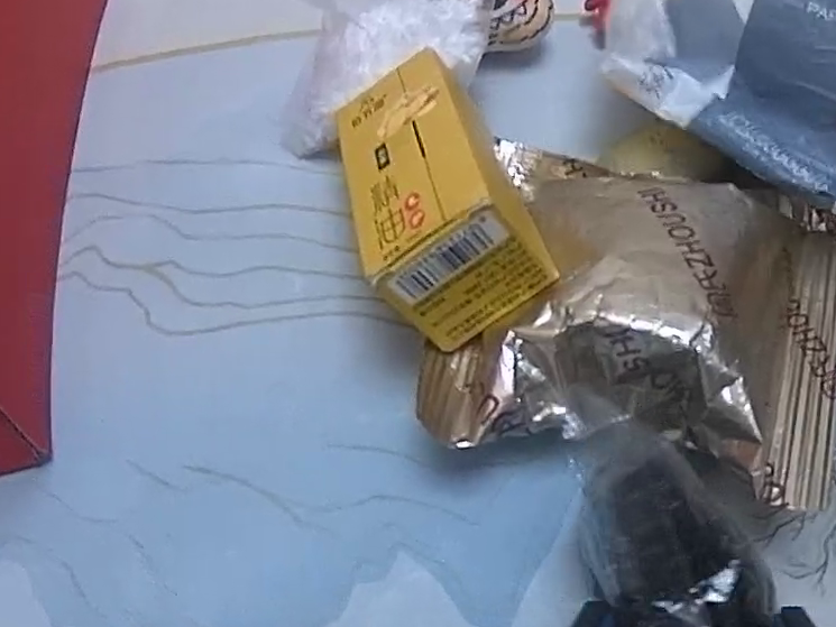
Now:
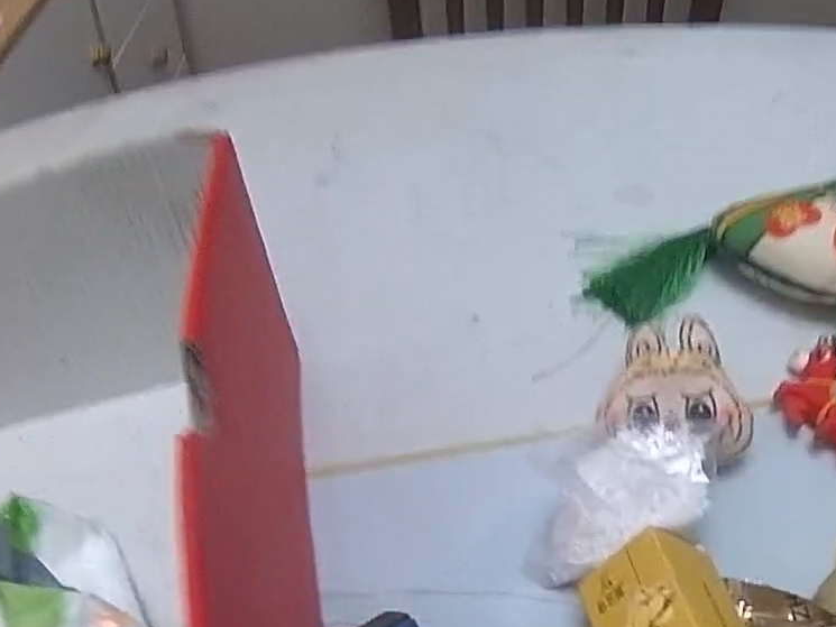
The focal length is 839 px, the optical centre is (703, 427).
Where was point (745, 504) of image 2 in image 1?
[532, 94]
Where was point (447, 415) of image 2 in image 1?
[240, 15]
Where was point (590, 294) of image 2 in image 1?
out of view
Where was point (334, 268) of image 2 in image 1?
out of view
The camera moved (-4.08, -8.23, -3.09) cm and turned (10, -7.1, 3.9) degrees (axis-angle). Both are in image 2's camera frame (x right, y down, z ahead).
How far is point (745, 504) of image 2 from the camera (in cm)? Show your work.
Same point in image 1: (532, 94)
Lens distortion: too large to triangulate
Estimated depth ≈ 29.0 cm
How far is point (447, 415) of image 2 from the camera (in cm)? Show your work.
Same point in image 1: (240, 15)
Lens distortion: too large to triangulate
Estimated depth ≈ 29.6 cm
